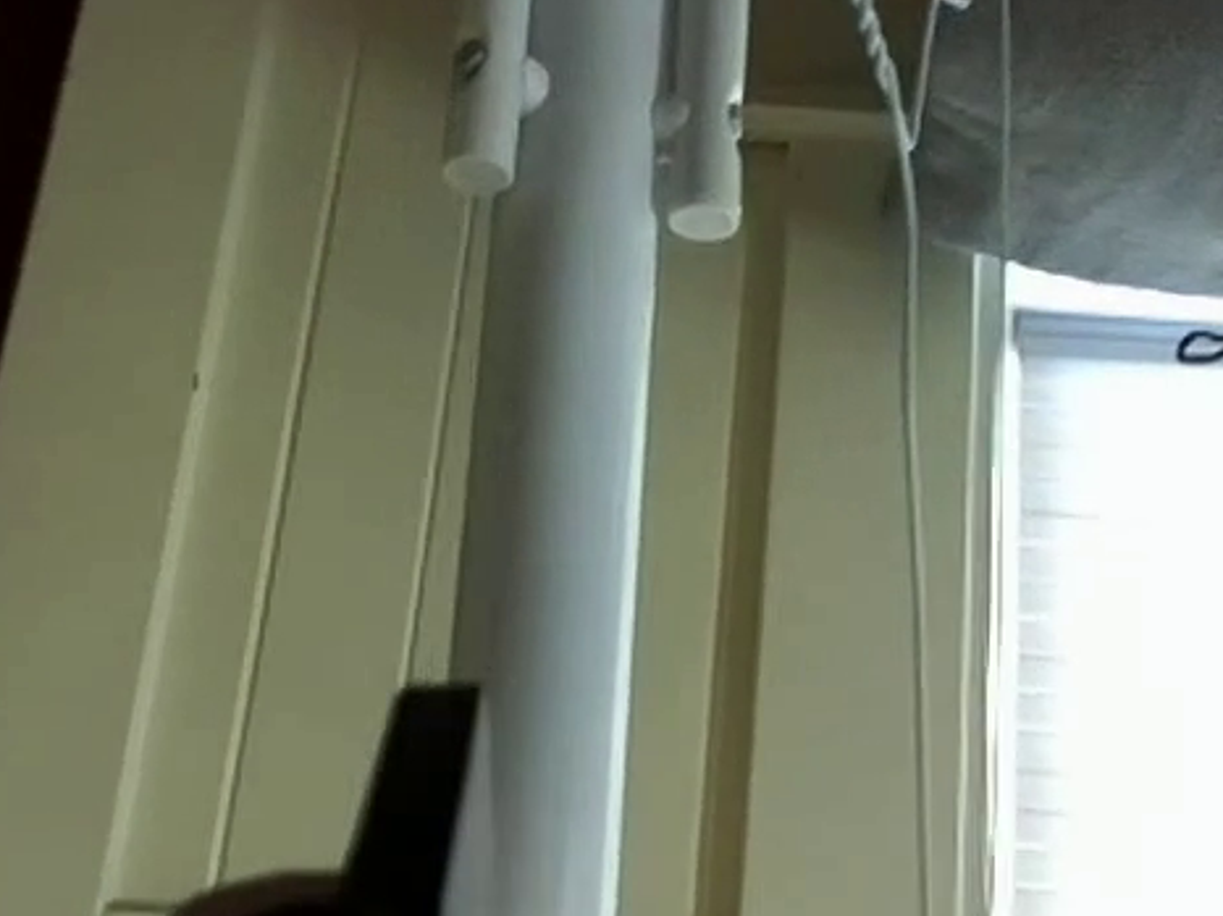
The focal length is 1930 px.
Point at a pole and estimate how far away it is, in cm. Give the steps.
Position in the image: (573, 232)
Edges: (489, 285), (651, 295)
Apparent size = sqrt((651 - 489)**2 + (295 - 285)**2) = 162 px
Actual size ~ 3.5 cm
Distance from the camera = focal length * actual size / apparent size = 1930 * 3.5 / 162 = 41.7 cm
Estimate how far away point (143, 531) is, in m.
1.048
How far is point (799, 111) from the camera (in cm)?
107.9
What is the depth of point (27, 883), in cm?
97.8
